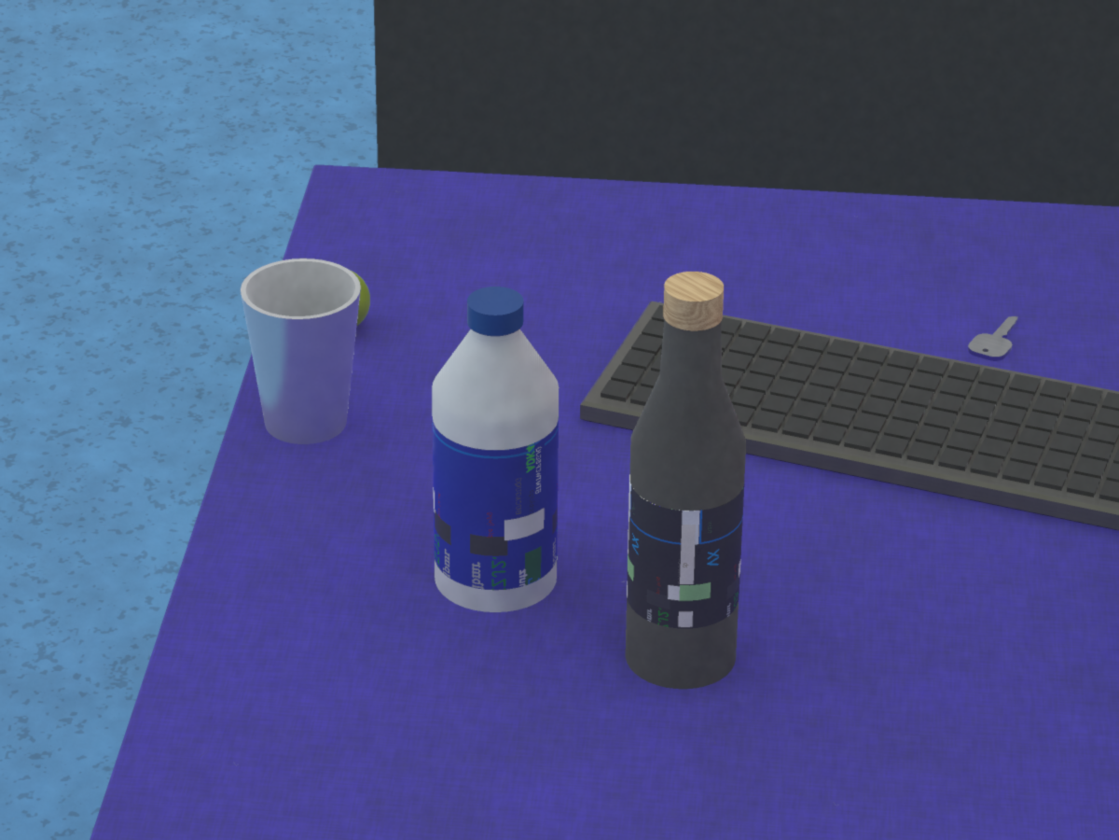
How much extra depth does the spot at pixel (51,753) have over the key located at (993,343)?
A. 1.41 metres
B. 0.67 metres
C. 0.15 metres
D. 0.32 metres
Answer:
B
I need to know if the bottle located at (685,501) is closer than 0.7 metres to the camera.
A. No
B. Yes
Answer:
A
Give an estimate of the distance between the spot at pixel (51,753) and the key located at (993,343).
A. 0.66 metres
B. 1.58 metres
C. 1.02 metres
D. 0.43 metres
Answer:
C
Please compare the spot at pixel (727,668) and the spot at pixel (867,253) and say which is nearer to the camera.
A. the spot at pixel (727,668)
B. the spot at pixel (867,253)
Answer:
A
Estimate the distance from the camera to the cup located at (302,345).
A. 0.86 metres
B. 1.88 metres
Answer:
B
At what distance from the camera does the spot at pixel (674,632) appear?
A. 1.71 metres
B. 3.45 metres
C. 0.85 metres
D. 6.97 metres
Answer:
A
